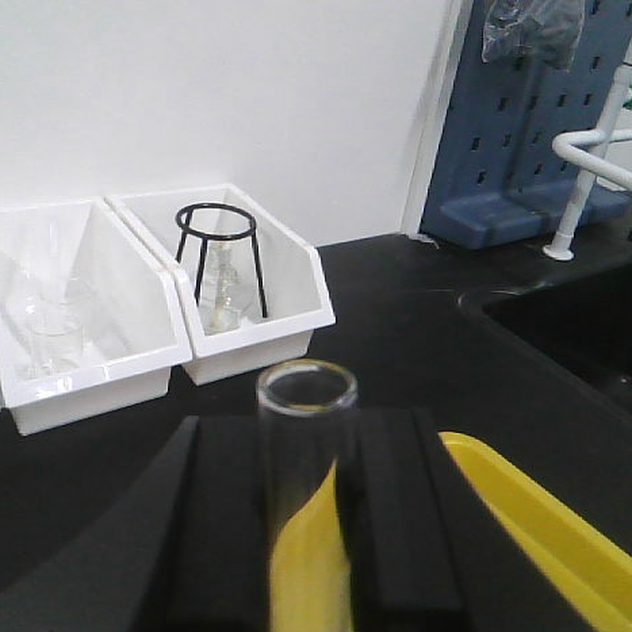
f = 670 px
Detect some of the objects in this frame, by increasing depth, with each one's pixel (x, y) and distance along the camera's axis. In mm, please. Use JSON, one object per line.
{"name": "black ring stand", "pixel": [183, 218], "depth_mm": 702}
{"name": "clear glass beaker", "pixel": [56, 321], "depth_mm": 704}
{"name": "white plastic bin", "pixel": [299, 303], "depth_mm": 705}
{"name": "clear plastic bag", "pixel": [550, 31], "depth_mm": 867}

